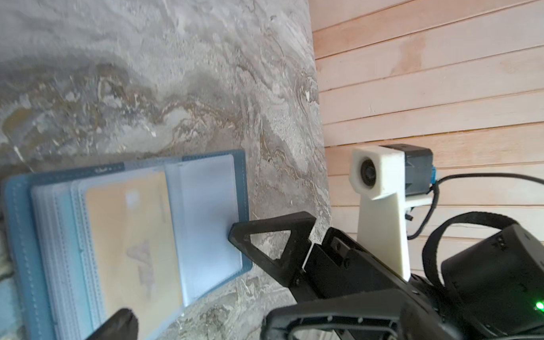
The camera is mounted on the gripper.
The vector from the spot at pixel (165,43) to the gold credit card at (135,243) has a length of 0.135 m.
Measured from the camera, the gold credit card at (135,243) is 0.151 m away.
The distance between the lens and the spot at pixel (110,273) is 0.136 m.
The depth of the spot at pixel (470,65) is 0.494 m.
